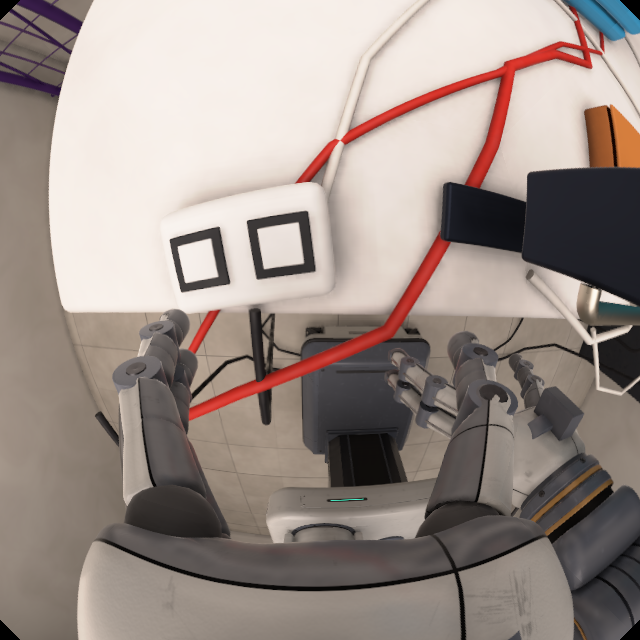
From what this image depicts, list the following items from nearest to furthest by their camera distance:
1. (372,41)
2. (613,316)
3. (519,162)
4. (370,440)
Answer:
(613,316)
(372,41)
(519,162)
(370,440)

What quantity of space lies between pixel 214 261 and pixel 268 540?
2.688 meters

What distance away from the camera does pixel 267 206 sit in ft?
0.570

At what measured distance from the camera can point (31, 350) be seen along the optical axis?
785 mm

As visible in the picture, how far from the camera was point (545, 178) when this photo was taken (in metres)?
0.088

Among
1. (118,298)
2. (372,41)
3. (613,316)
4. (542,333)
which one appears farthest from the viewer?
(542,333)

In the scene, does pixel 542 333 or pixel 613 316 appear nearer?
pixel 613 316

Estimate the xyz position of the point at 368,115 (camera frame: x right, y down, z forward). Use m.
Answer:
(0.043, -0.182, 0.183)

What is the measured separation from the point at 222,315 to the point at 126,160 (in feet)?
3.021

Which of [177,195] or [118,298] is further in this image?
[118,298]

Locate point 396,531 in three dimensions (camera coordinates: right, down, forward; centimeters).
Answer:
(18.4, 50.9, 47.5)

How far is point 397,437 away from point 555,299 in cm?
92.4

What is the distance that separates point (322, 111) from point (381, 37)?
108mm

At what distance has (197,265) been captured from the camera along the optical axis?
184mm

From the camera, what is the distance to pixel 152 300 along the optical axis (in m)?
0.244

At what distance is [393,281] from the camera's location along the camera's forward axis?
0.241 m

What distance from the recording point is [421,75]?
16.3cm

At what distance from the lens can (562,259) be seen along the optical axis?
8.8 cm

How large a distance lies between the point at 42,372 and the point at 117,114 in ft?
5.126

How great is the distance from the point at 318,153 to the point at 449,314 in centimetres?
20.7

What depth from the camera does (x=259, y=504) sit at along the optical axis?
1.632 metres

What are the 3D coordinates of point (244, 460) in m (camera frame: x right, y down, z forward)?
(-0.463, 0.861, 1.418)

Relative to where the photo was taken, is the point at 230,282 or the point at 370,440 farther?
the point at 370,440
